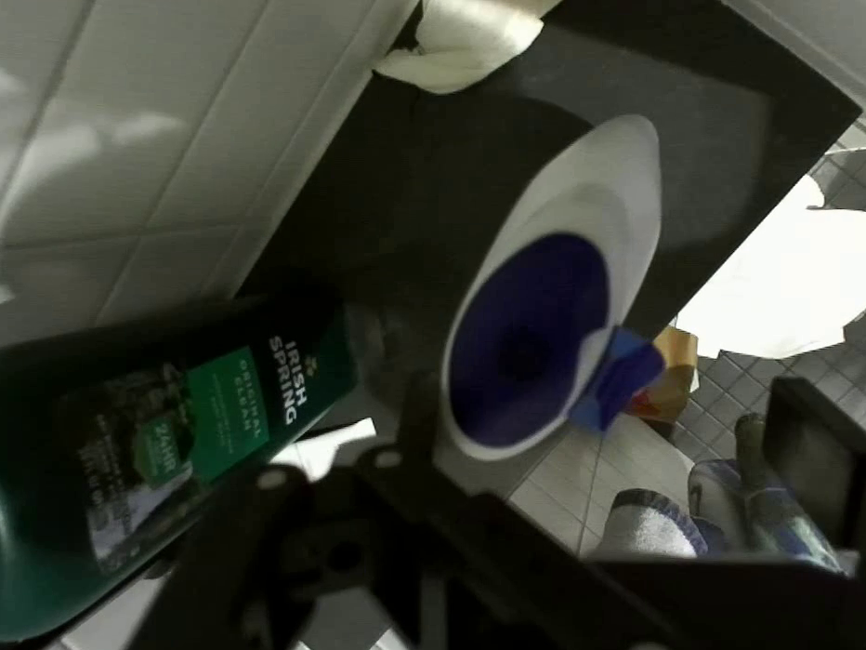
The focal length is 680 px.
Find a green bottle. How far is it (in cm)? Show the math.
Location: (111, 464)
Edge pixels: (95, 328), (147, 561)
Size in the image = sqrt((147 - 95)^2 + (561 - 328)^2) = 239 px
Physical size ≈ 8.5 cm
Depth = focal length * physical size / size in the image = 680 * 8.5 / 239 = 24.2 cm
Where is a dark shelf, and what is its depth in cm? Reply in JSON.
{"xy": [716, 157], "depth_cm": 33.0}
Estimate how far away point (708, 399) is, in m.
1.324
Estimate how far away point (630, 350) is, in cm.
15.4
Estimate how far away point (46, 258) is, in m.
0.259
